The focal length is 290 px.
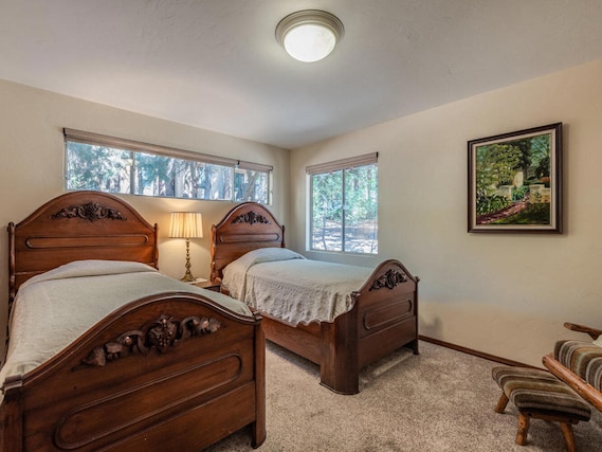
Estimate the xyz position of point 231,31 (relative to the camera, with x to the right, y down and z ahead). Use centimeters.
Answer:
(-45, -125, 183)

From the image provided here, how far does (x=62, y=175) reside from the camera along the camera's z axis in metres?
2.69

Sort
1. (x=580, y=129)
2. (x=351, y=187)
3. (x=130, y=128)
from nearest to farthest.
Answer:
(x=580, y=129) → (x=130, y=128) → (x=351, y=187)

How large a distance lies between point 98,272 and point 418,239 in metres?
3.11

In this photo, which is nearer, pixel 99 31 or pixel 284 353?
pixel 99 31

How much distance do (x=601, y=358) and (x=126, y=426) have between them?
2465mm

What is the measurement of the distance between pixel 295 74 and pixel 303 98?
471mm

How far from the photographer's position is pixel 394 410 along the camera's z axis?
6.31 ft

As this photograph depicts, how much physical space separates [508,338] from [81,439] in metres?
3.11

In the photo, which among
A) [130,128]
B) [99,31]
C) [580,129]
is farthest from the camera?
[130,128]

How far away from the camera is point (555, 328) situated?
2392 millimetres

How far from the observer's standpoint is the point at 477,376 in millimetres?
2381

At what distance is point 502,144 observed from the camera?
2629mm

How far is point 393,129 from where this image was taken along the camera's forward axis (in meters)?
3.41

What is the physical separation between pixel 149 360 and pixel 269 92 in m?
2.37

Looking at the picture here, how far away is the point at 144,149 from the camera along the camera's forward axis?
10.3 feet

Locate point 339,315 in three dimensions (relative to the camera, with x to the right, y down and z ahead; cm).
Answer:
(28, 66, 209)

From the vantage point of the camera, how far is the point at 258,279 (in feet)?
9.64

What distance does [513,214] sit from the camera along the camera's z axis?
8.44ft

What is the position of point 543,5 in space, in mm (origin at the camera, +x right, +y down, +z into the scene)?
(1370, -1246, 1647)

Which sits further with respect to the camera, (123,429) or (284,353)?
(284,353)

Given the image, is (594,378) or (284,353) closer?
(594,378)

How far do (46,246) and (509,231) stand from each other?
4.13 meters
